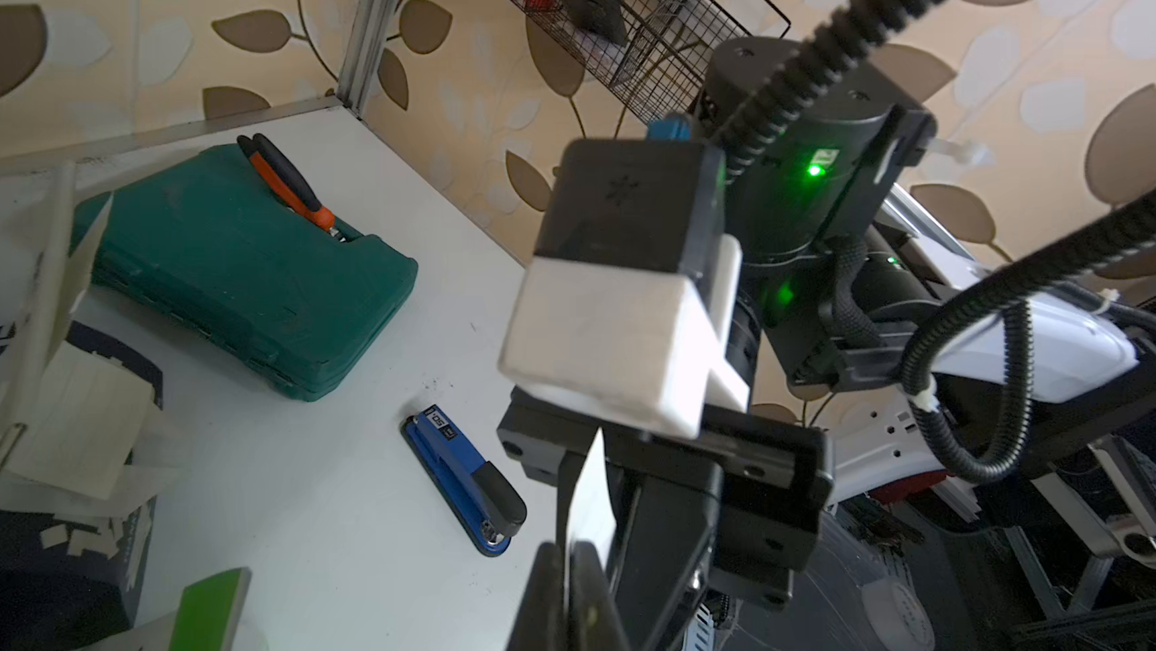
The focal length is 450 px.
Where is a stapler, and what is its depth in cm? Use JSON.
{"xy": [465, 494], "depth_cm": 44.7}
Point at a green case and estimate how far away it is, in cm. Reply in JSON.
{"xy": [239, 264], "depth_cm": 41.5}
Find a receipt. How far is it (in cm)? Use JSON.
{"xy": [588, 487], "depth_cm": 9.6}
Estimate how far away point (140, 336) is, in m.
0.387
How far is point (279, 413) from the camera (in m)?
0.413
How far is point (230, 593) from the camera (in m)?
0.132
